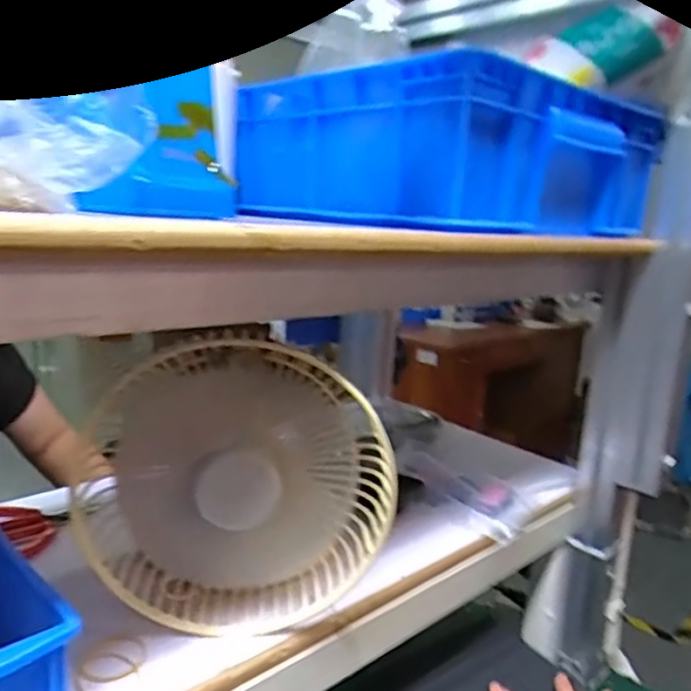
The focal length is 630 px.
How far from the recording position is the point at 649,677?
208.9 cm

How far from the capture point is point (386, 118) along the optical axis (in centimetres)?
43.8

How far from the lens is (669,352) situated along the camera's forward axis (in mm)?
581

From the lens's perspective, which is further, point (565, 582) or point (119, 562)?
point (565, 582)

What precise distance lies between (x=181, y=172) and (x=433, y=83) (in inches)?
6.80

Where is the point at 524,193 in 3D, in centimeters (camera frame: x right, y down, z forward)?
(12.6, -10.7, 44.1)

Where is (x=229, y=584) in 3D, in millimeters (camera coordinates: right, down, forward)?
(-82, 167, 441)

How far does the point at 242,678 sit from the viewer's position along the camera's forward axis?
0.384 meters

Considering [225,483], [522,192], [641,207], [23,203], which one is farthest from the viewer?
[641,207]

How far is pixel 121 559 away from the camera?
0.408 metres

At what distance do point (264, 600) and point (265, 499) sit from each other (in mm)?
87

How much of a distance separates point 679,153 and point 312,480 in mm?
426

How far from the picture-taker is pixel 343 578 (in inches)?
16.86

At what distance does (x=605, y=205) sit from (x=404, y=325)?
2443mm

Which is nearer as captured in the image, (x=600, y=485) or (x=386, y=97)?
(x=386, y=97)

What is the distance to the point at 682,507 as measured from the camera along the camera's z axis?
2.572 meters

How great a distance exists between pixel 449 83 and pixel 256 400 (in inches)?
9.40

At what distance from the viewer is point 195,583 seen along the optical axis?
1.442 feet

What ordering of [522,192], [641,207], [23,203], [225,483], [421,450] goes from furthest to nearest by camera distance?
[421,450] > [641,207] > [522,192] > [225,483] > [23,203]

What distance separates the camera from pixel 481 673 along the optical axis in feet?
1.928

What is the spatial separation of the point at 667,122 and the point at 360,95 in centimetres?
29.9

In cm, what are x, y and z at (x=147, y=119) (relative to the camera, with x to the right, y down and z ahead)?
(-9.7, -11.1, 30.9)

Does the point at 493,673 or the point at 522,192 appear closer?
the point at 522,192
